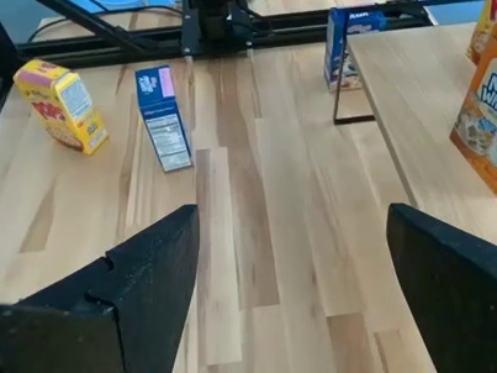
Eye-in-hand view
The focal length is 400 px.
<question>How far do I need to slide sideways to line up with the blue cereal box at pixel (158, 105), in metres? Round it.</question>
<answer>left: 0.13</answer>
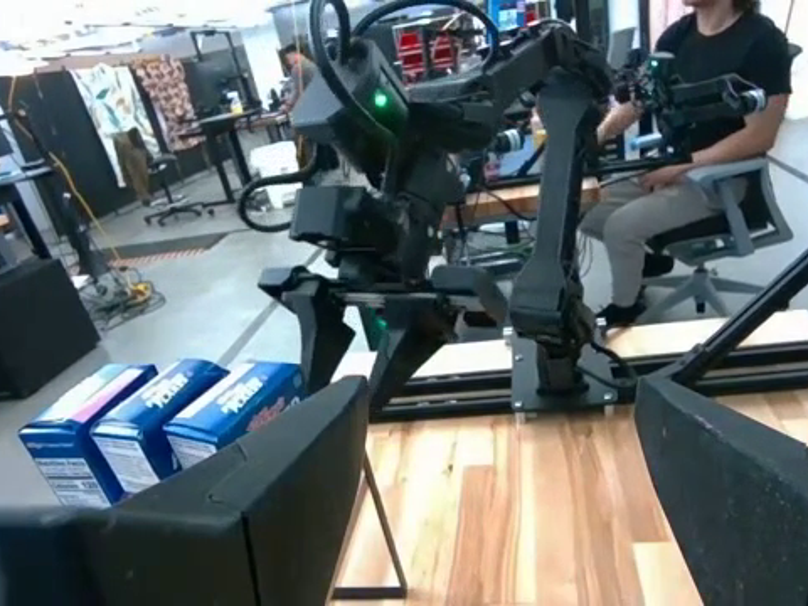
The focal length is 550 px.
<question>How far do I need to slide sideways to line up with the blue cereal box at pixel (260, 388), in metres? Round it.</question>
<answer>left: 0.13</answer>
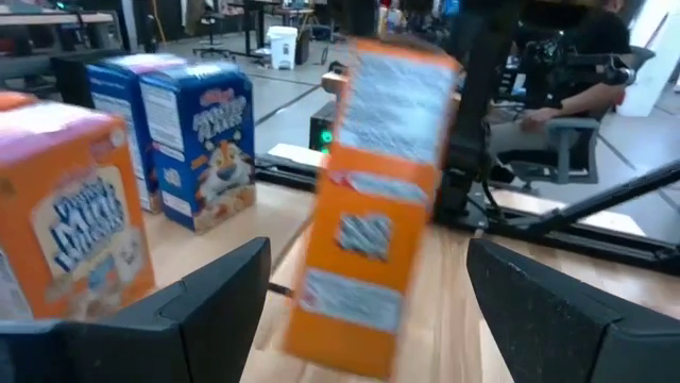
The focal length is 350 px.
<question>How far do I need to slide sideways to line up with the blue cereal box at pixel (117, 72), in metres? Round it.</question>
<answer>left: 0.17</answer>
